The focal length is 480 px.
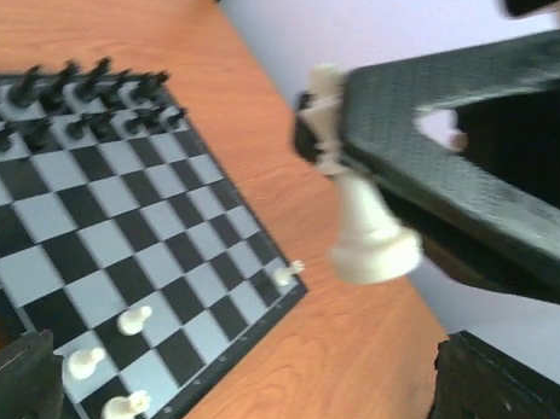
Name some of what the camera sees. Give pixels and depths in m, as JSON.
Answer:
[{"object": "white king", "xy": [359, 217], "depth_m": 0.105}, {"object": "board", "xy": [91, 227], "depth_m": 0.325}]

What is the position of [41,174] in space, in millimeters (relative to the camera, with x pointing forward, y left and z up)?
(318, 167, 25)

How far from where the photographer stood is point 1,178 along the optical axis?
29.3 centimetres

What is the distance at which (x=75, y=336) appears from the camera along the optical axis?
0.274m

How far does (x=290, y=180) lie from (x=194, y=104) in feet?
0.527

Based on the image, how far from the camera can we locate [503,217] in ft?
0.309

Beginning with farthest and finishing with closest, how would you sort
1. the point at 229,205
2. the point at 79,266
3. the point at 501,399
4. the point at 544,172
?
the point at 229,205 > the point at 79,266 > the point at 544,172 > the point at 501,399

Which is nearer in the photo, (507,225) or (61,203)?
(507,225)

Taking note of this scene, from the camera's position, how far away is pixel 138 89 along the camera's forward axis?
1.444ft

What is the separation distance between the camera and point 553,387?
0.073 meters

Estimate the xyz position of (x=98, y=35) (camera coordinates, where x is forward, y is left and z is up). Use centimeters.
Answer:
(48.8, 19.5, 18.8)

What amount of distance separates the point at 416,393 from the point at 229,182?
12.72 inches

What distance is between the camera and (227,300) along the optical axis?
0.387 meters

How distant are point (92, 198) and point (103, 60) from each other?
0.391 feet

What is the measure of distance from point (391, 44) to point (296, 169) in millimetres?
269

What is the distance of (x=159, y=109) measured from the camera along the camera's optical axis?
1.452ft

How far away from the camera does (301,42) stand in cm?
80.8

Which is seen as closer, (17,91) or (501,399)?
(501,399)
